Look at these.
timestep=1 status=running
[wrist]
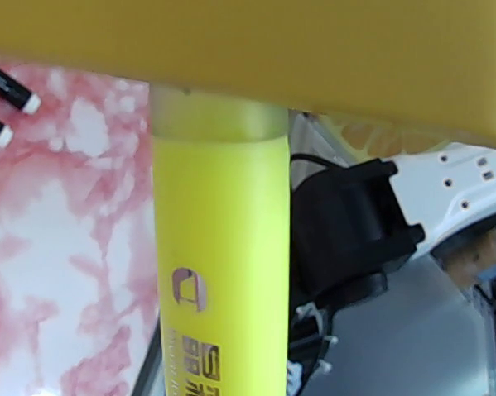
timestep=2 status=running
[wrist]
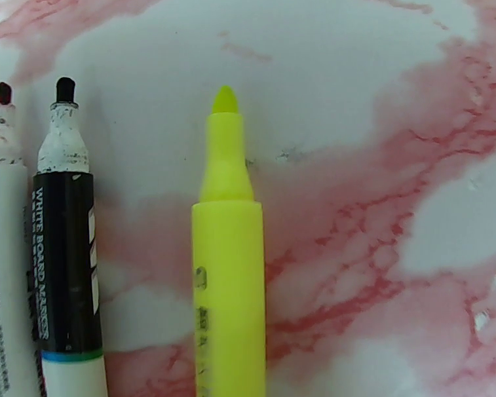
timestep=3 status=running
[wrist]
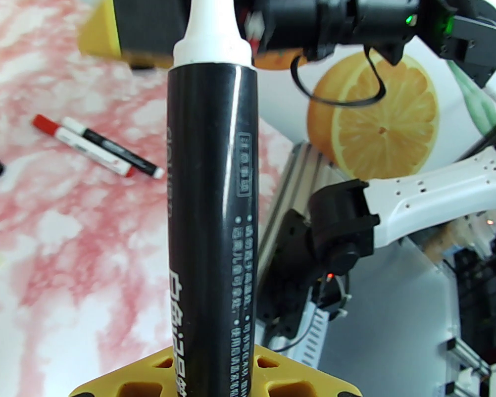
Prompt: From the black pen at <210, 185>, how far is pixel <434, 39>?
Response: 0.194 meters

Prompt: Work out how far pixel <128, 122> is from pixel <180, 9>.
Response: 0.322 meters

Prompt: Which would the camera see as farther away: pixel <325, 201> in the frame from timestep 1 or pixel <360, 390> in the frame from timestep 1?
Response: pixel <360, 390> in the frame from timestep 1

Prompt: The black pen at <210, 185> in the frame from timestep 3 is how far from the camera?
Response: 0.046 meters

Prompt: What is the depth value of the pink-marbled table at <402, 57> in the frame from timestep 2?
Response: 0.100 meters

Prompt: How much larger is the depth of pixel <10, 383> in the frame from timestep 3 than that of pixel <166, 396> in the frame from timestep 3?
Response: 0.126 meters

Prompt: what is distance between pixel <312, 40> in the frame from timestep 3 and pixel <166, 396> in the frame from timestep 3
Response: 0.177 meters

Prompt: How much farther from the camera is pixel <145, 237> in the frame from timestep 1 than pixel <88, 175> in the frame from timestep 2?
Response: 0.291 meters

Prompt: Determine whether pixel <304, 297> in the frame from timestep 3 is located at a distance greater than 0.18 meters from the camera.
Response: yes

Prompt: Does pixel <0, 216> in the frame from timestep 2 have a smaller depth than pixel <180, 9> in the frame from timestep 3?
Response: yes

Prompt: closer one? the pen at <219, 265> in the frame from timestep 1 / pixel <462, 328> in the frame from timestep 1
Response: the pen at <219, 265> in the frame from timestep 1

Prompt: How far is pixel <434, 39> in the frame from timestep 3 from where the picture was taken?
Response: 0.162 meters

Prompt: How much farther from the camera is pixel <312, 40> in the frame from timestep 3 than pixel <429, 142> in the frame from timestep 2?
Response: 0.072 meters

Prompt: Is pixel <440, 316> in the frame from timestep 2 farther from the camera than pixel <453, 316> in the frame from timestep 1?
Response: no

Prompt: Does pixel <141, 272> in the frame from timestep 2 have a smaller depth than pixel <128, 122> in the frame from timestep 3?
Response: yes

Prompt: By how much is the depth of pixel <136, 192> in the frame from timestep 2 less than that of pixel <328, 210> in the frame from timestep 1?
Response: 0.245 meters

